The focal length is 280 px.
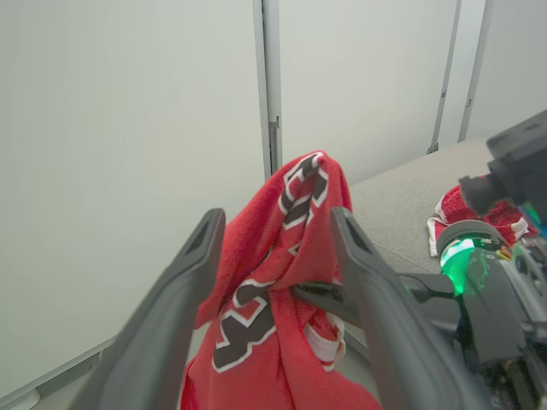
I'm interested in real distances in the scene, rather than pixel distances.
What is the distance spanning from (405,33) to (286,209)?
1.174 m

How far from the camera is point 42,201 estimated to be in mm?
495

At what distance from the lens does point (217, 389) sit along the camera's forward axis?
0.151m

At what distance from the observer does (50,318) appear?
1.853ft

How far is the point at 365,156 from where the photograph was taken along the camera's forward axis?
1105 millimetres

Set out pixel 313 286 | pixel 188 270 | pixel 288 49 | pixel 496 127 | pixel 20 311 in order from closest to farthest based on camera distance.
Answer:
pixel 188 270
pixel 313 286
pixel 20 311
pixel 288 49
pixel 496 127

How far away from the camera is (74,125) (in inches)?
19.29

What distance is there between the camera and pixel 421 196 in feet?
1.896

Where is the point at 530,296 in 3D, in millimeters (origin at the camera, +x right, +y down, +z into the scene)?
(108, 39, 110)

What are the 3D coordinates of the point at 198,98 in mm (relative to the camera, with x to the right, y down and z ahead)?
(-166, -239, 617)

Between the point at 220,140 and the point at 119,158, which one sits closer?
the point at 119,158

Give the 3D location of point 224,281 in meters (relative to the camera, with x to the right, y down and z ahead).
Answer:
(-0.023, 0.037, 0.137)

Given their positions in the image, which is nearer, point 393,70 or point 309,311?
point 309,311

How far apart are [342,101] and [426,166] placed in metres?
0.348

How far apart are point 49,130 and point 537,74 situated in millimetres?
1531

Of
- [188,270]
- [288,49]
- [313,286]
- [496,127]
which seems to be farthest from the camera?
[496,127]

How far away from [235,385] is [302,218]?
0.101 metres

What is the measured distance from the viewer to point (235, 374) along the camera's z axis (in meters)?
0.148

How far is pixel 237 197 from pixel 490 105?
3.892ft

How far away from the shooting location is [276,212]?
12.1 cm

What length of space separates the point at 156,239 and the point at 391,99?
3.222 ft

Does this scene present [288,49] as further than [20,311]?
Yes

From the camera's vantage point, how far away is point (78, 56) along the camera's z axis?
0.461m
